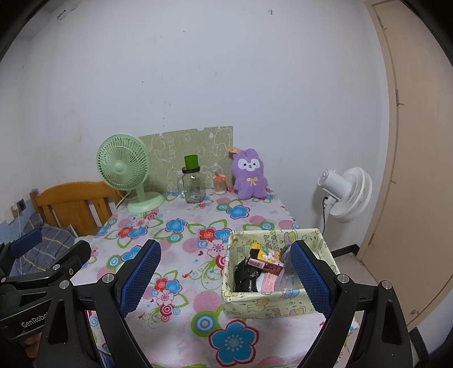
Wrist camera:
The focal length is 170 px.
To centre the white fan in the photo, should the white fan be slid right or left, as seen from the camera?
left
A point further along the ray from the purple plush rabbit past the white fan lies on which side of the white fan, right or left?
right
